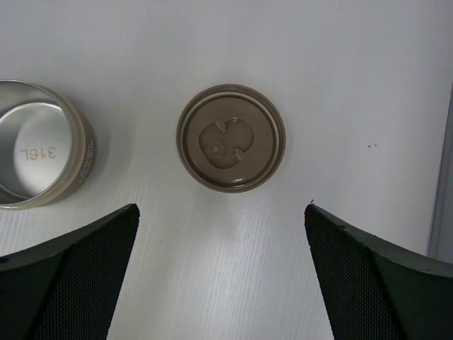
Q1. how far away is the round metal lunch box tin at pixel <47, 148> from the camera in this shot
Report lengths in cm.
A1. 28.4

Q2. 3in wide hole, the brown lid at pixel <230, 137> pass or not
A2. No.

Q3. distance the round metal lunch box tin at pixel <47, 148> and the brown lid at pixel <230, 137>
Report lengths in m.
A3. 0.190

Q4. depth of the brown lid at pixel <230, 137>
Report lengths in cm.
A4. 30.0

